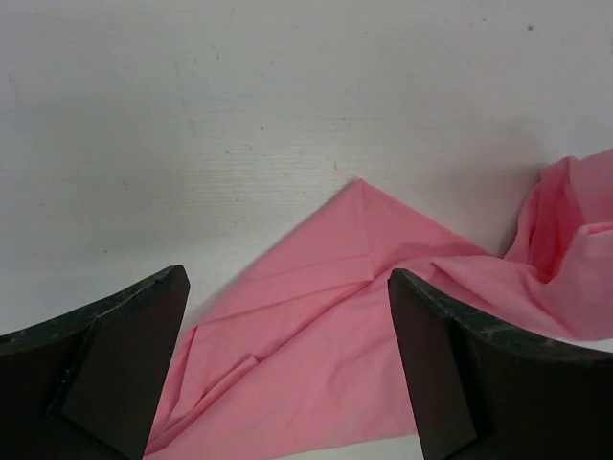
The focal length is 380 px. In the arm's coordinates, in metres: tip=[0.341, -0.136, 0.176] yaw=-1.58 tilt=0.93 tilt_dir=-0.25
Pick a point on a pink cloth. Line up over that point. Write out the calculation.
Pink cloth: pixel (288, 369)
Spot straight below the gripper: (232, 255)
Offset right in the image ≈ 0.045 m
Offset up in the image ≈ -0.094 m
Image right, in the arm's axes = (cos(yaw), sin(yaw)) = (cos(-1.58), sin(-1.58)) = (-0.009, -1.000)
Image up, in the arm's axes = (-sin(yaw), cos(yaw)) = (1.000, -0.009)
Move = offset right × image right + offset up × image up = 0.045 × (-0.009, -1.000) + (-0.094) × (1.000, -0.009) = (-0.094, -0.044) m
Target = tip + move = (0.341, -0.136) + (-0.094, -0.044) = (0.247, -0.180) m
Length of the move = √((-0.094)² + (-0.044)²) = 0.104 m
Lined up before moving (within 0.02 m)? 0.104 ≥ 0.02, so no
